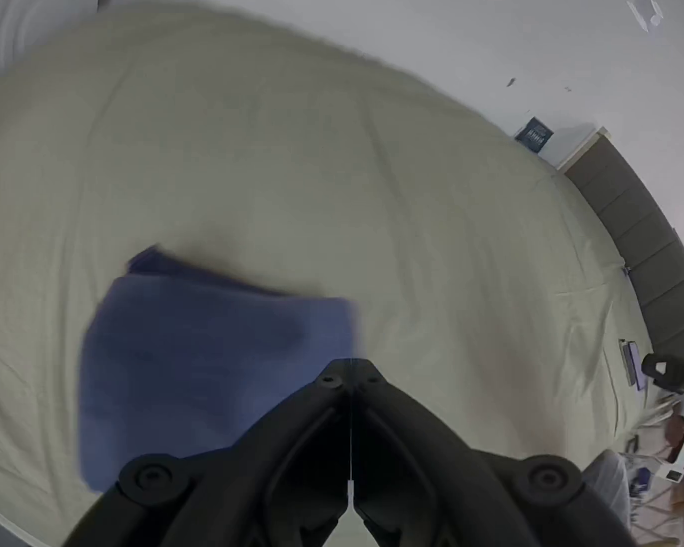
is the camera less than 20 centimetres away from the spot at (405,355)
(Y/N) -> N
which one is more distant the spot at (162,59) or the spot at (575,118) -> spot at (575,118)
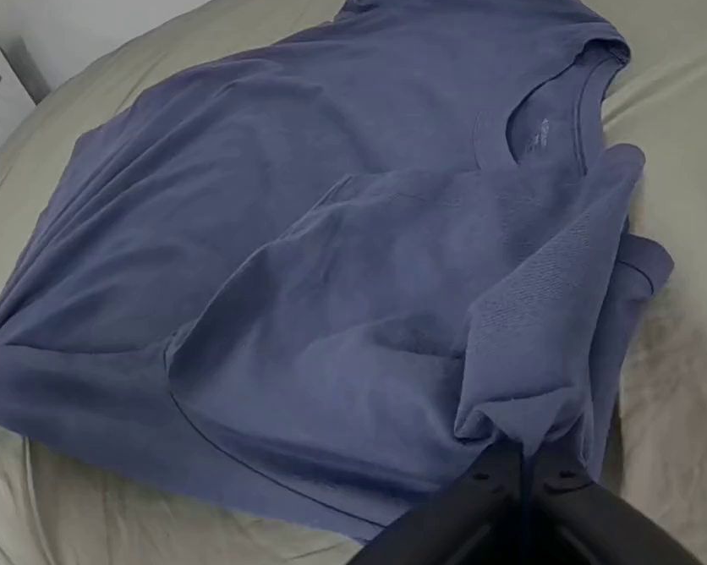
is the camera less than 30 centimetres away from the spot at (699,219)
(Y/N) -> Y
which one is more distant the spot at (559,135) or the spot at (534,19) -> spot at (534,19)
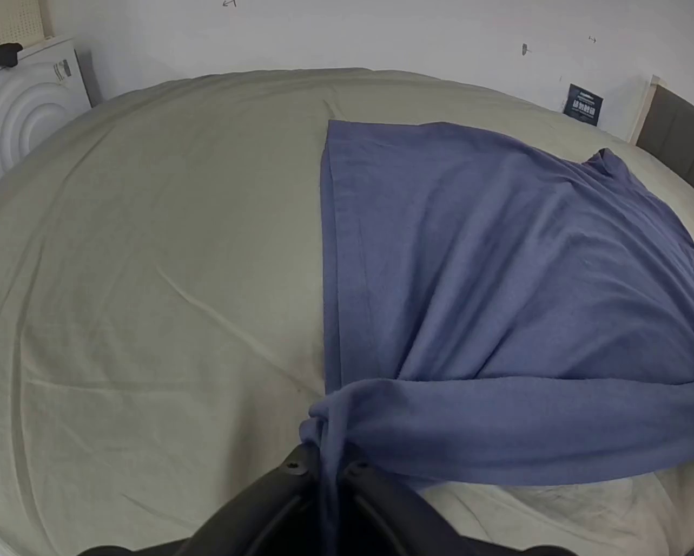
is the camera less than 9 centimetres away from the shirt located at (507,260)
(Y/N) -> N
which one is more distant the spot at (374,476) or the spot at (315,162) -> spot at (315,162)
